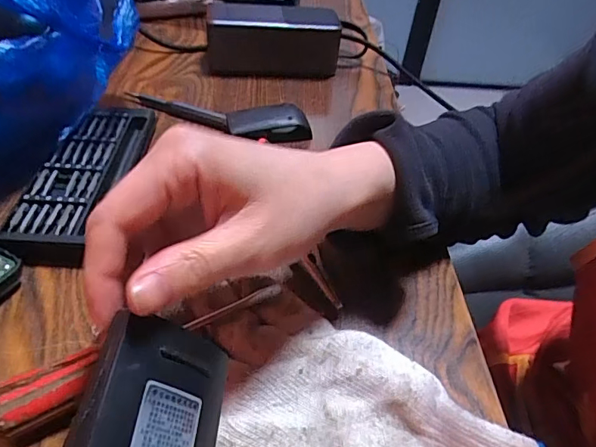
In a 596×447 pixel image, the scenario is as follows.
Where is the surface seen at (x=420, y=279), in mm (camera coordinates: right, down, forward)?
(77, 35, 292)

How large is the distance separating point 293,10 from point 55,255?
0.31 meters

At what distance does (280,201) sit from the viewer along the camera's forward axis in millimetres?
183

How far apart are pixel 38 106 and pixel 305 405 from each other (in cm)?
25.3

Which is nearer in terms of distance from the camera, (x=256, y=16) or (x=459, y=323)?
(x=459, y=323)

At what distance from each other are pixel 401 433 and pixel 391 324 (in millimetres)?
70

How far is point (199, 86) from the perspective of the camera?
0.44m

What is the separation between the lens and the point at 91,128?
1.167 feet

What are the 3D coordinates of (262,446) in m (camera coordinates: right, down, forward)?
(-0.016, 0.099, 0.202)

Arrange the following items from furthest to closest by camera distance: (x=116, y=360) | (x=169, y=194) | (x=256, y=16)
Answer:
(x=256, y=16) > (x=169, y=194) > (x=116, y=360)

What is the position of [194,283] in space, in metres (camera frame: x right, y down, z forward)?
(-0.035, 0.020, 0.156)

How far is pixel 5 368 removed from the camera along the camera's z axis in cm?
22.4

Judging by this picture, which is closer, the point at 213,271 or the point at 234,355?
the point at 213,271

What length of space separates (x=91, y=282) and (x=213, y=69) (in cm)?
35.2

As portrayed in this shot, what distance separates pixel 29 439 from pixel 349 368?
0.15 metres

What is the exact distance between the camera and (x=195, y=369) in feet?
0.53

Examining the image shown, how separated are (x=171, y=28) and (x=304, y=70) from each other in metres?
0.16

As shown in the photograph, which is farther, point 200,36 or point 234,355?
point 200,36

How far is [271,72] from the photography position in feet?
1.57

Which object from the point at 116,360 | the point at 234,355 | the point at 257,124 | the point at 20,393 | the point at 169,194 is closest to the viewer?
the point at 116,360

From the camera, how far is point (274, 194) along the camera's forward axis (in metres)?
0.18

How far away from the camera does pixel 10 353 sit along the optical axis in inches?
9.07

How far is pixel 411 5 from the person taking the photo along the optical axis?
156.8 centimetres
